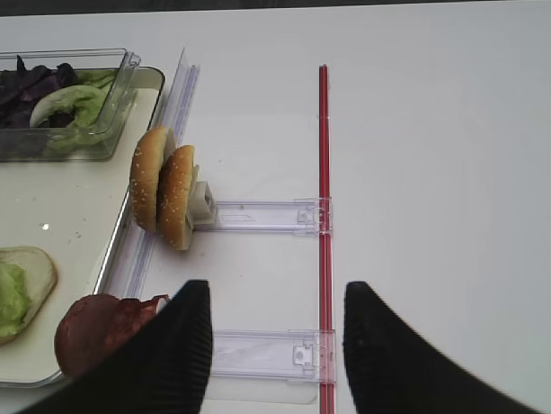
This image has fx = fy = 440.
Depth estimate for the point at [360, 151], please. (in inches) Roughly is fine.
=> 18
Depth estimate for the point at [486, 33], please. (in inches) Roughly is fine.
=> 22
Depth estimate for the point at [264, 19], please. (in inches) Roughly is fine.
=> 24
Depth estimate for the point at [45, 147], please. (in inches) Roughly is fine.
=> 18
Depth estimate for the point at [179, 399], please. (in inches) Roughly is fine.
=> 4
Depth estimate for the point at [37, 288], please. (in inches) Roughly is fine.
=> 15
